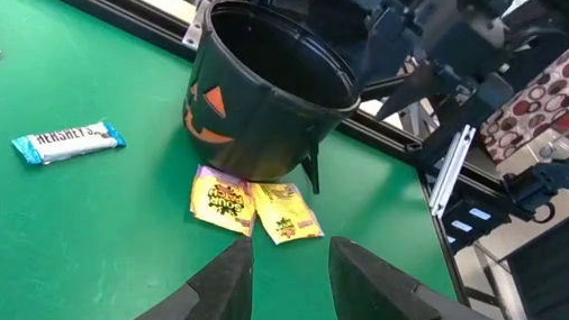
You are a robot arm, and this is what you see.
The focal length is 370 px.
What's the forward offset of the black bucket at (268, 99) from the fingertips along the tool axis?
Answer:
22.2 cm.
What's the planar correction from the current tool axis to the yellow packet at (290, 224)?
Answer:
2.0 cm right; 11.5 cm down.
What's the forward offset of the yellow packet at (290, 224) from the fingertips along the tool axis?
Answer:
27.0 cm.
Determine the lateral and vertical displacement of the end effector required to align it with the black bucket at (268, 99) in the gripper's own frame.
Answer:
0.6 cm left; 2.3 cm up.
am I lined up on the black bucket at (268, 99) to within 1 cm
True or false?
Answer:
False.
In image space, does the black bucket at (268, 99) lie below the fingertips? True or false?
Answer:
False.
